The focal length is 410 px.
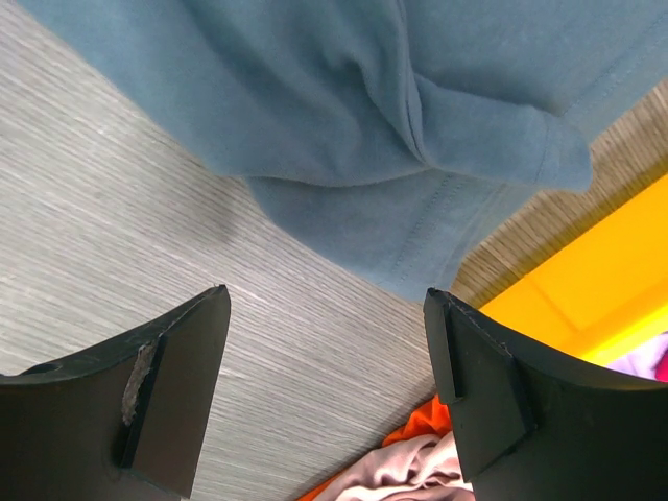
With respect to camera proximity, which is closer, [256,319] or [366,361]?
[256,319]

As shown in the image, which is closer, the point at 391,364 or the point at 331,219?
the point at 331,219

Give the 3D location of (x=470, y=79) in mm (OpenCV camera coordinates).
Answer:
(49, -62, 148)

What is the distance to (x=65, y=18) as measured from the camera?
0.388 ft

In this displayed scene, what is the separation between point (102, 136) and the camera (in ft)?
0.456

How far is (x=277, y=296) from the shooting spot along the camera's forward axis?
0.620 feet

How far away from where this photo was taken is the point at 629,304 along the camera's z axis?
0.149 metres

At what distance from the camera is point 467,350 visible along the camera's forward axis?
0.108 m

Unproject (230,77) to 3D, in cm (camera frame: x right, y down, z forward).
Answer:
(-3.4, -5.6, 13.3)

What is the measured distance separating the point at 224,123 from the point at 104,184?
51mm

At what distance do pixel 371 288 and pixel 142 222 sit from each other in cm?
10.3

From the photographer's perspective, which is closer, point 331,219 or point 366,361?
point 331,219

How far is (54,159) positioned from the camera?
0.460ft

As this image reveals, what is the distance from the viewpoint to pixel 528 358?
83 mm

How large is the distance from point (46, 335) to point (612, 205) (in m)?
0.266

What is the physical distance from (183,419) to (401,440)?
18.1 cm

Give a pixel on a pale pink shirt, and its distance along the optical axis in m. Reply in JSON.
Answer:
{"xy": [406, 475], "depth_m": 0.240}

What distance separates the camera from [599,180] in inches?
7.15
